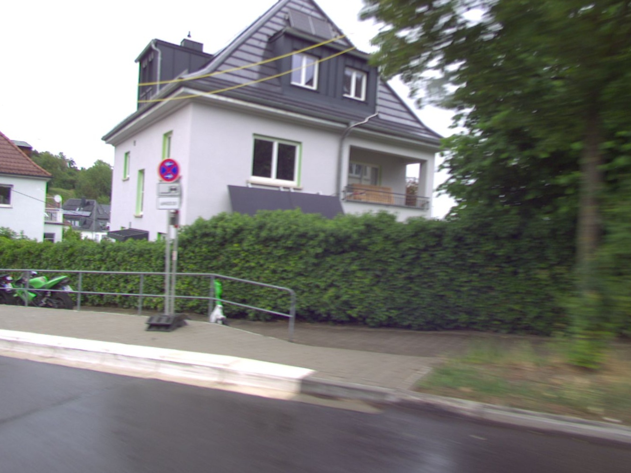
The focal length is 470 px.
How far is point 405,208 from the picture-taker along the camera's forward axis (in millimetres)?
16597

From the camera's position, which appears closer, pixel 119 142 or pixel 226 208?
pixel 226 208

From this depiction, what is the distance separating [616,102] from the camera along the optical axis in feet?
15.7

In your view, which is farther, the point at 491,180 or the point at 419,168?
the point at 419,168

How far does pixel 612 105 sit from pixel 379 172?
13200 mm

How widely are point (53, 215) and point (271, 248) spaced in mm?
31420

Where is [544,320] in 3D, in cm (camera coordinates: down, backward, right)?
(147, -832, 415)

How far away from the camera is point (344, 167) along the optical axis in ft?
49.4

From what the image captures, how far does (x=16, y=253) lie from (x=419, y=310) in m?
13.3

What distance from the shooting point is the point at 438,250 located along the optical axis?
9.42 metres

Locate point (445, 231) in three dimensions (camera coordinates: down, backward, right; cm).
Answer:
(-10, -957, 270)

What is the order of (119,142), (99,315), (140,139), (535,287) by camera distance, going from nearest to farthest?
(535,287), (99,315), (140,139), (119,142)

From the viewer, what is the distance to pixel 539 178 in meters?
8.57

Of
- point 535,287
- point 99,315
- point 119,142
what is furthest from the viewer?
point 119,142

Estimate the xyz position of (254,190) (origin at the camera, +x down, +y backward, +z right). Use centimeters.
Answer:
(-126, -1313, -171)

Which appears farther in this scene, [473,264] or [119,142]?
[119,142]

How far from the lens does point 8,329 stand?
8064 millimetres

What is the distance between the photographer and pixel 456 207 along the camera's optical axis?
11833 millimetres

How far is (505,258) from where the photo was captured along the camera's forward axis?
8848mm

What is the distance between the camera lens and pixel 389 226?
10.1m

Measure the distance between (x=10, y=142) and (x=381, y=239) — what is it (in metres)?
30.3

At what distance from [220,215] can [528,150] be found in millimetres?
7959

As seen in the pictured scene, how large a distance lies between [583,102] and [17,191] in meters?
33.0
